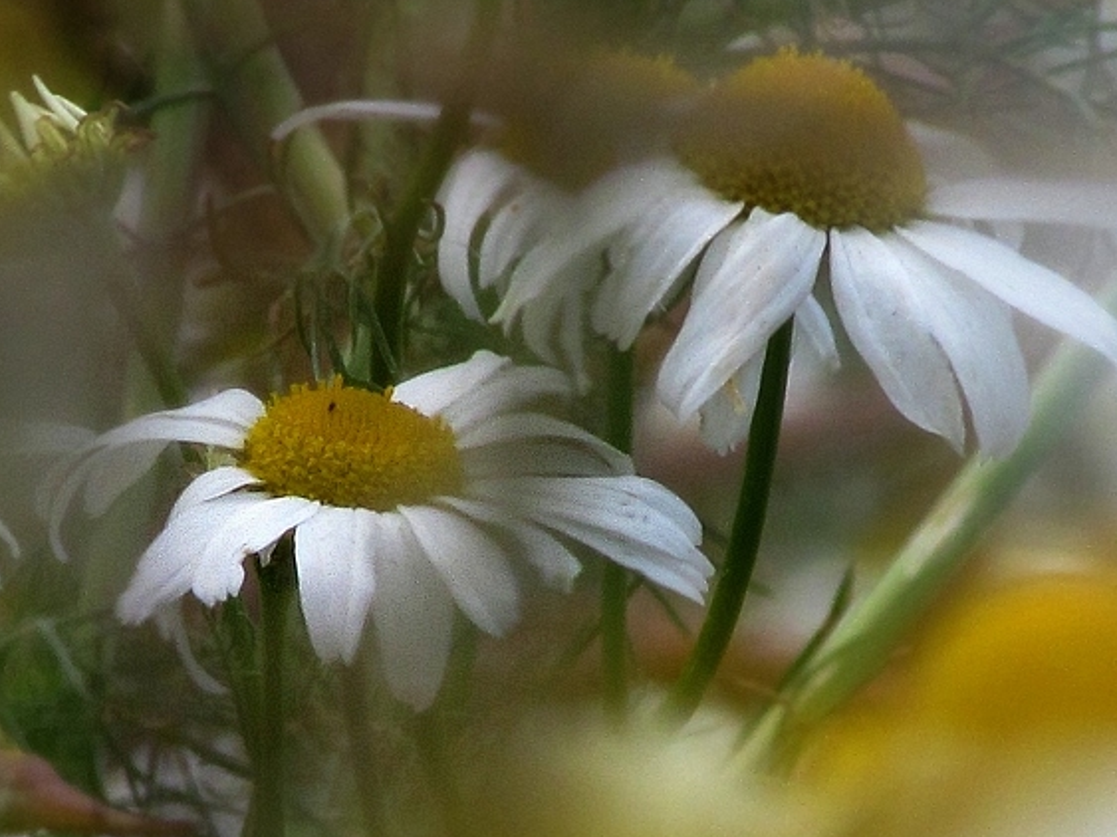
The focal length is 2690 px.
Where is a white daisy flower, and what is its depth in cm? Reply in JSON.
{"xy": [389, 506], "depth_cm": 15.3}
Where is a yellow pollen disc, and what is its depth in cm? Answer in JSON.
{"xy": [806, 143], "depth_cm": 16.0}
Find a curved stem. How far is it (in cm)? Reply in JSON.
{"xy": [477, 44], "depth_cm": 16.2}
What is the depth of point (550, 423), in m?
0.160
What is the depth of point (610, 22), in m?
0.165
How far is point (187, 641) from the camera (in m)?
0.163
